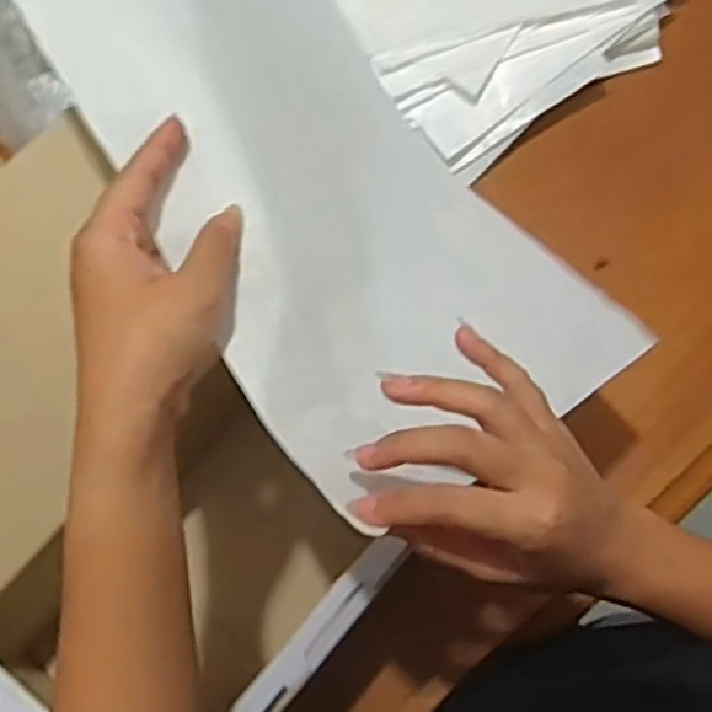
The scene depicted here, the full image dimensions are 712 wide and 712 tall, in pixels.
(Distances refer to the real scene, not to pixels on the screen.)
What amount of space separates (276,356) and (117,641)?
12.9 cm

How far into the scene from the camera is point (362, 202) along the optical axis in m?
0.47

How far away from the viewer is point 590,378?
0.43 metres

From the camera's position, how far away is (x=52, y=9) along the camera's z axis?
1.318ft

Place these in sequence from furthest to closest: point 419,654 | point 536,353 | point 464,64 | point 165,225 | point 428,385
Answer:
point 464,64
point 419,654
point 536,353
point 165,225
point 428,385

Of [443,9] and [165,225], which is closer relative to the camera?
[165,225]

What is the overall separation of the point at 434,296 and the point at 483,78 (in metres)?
0.22

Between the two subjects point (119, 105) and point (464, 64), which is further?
point (464, 64)

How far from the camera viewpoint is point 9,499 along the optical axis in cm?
47.1

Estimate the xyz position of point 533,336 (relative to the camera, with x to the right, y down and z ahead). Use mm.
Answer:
(94, -10, 443)

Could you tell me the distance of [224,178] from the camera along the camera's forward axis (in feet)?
1.32

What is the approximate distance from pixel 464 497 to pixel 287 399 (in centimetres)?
9.1

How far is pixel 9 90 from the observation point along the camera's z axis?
532 millimetres

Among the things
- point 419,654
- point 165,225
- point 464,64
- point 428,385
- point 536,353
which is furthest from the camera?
point 464,64

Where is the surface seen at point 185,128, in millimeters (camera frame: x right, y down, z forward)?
(-74, -100, 403)

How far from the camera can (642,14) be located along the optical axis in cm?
60.0

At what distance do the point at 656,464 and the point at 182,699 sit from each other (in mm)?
332

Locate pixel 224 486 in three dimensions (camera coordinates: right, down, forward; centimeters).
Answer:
(-7.7, 8.0, 52.3)

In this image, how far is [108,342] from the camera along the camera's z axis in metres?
0.34

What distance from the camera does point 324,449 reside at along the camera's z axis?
365 mm

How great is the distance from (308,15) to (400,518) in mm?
315

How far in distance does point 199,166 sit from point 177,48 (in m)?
0.06
